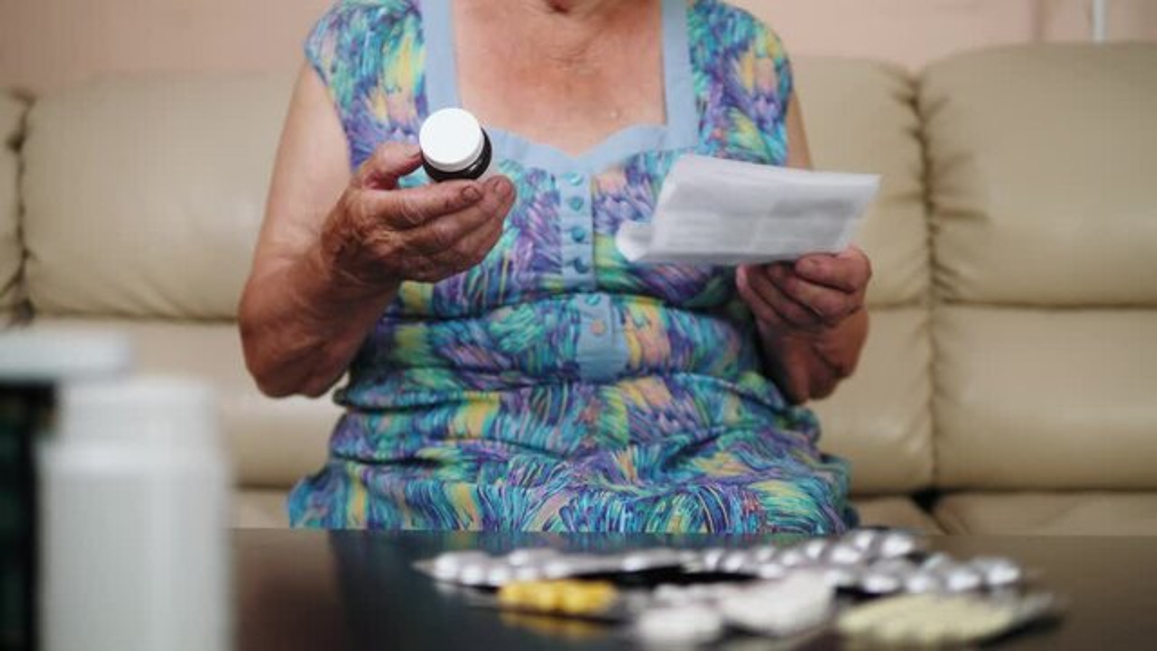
How far away from the viewer does the sofa backrest cushion seen at (901, 268) sit, in cm?
=> About 349 cm.
I want to know how far the spot at pixel (194, 221) is from the camera. Report lengths in cm.
=> Approximately 347 cm.
Can you tell me which is farther away, the spot at pixel (436, 315) or the spot at pixel (141, 320)?
=> The spot at pixel (141, 320) is farther.
